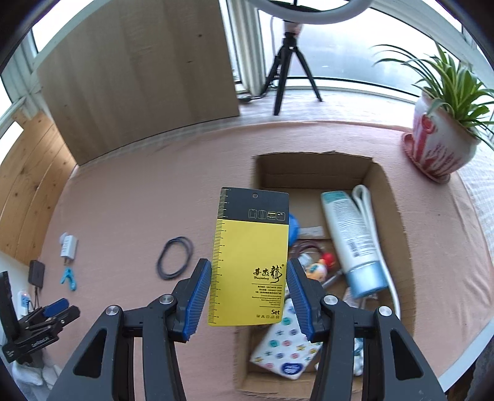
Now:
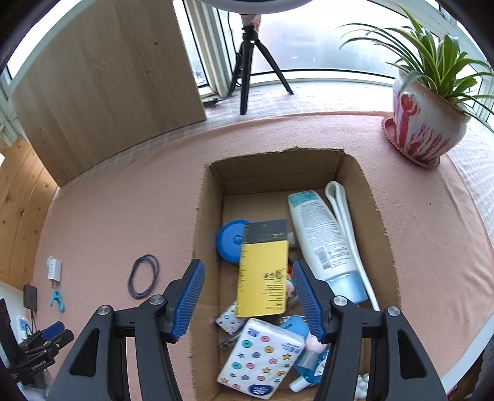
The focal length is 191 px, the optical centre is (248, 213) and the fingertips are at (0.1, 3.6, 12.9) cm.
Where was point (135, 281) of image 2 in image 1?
[165, 262]
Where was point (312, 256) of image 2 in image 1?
[344, 245]
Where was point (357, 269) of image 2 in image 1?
[379, 260]
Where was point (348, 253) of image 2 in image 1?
[373, 245]
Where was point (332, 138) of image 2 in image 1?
[358, 147]
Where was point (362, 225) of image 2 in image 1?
[383, 224]
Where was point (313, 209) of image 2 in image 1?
[344, 207]
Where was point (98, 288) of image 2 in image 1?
[119, 268]
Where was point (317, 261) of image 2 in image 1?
[348, 250]
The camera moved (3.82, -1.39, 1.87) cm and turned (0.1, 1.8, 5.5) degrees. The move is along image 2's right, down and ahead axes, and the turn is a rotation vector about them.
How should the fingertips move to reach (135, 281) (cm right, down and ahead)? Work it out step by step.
In image 1: (165, 262)
Lens distortion: too large to triangulate
Estimated depth ≈ 21.0 cm
Right of the camera ≈ -14.9 cm
Down from the camera ≈ 9.0 cm
Offset = (right, down, depth) - fingertips = (-14.9, 9.0, 21.0) - (0.1, 3.6, 12.9) = (-15.0, 5.4, 8.1) cm
Would the fingertips close on that exact spot? no
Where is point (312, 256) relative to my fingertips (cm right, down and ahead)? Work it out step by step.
In image 1: (344, 245)
Lens distortion: too large to triangulate
Estimated depth ≈ 16.0 cm
Right of the camera ≈ 5.7 cm
Down from the camera ≈ 3.8 cm
Offset = (right, down, depth) - fingertips = (5.7, 3.8, 16.0) - (0.1, 3.6, 12.9) = (5.6, 0.2, 3.1) cm
Would the fingertips close on that exact spot? no
